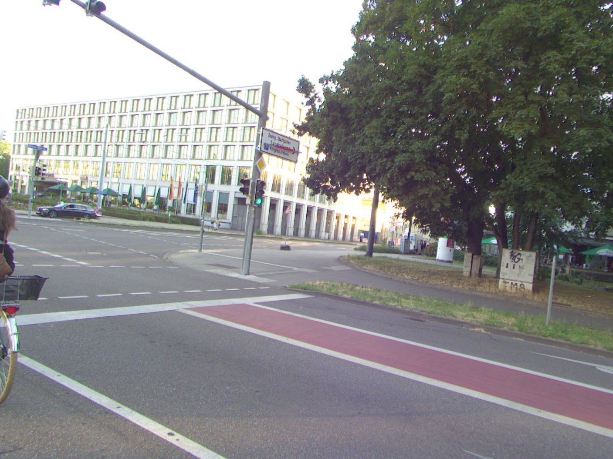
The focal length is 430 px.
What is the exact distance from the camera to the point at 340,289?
1332 cm

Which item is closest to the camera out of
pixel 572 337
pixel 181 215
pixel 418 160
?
pixel 572 337

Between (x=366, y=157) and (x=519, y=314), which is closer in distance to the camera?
(x=519, y=314)

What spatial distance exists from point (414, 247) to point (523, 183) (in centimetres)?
4114

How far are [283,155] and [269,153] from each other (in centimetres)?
68

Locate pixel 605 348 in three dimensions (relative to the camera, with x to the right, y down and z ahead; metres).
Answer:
(6.11, 2.34, 8.51)

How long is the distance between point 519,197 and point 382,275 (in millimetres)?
6152

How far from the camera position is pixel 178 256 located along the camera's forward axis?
61.2 ft

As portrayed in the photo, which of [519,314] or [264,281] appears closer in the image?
[519,314]

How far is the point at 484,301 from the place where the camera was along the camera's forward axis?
14000 mm

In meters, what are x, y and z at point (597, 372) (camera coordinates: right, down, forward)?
(4.78, 2.26, 6.83)

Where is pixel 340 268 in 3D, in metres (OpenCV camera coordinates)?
(1.61, 1.75, 19.93)

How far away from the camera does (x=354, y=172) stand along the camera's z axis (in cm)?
1705

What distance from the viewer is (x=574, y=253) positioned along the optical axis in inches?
1496

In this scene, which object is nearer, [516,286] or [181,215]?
[516,286]

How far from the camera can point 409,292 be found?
47.6 ft

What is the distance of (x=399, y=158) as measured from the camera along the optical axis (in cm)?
1348

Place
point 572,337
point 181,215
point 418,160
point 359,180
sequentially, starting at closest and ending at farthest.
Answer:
point 572,337 < point 418,160 < point 359,180 < point 181,215

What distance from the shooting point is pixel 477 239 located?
2105 centimetres

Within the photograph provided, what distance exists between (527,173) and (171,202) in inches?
2916

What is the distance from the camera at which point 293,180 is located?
3081 inches

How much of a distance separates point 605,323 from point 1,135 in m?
37.7

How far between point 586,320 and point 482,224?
940cm
